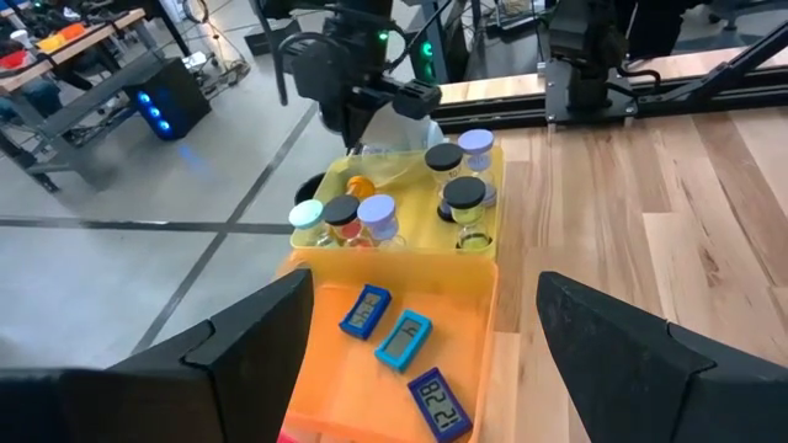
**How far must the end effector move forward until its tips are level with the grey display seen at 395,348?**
Estimated 252 mm.

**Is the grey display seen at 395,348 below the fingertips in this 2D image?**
Yes.

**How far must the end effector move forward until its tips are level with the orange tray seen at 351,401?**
Estimated 222 mm.

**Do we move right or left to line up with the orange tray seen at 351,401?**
I'm going with left.

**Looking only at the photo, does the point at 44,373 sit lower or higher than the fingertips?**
The point at 44,373 is lower in the photo.

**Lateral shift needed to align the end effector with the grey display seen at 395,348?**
Probably 12 mm left.

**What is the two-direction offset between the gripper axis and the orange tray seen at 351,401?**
Go 56 mm left and 251 mm down.

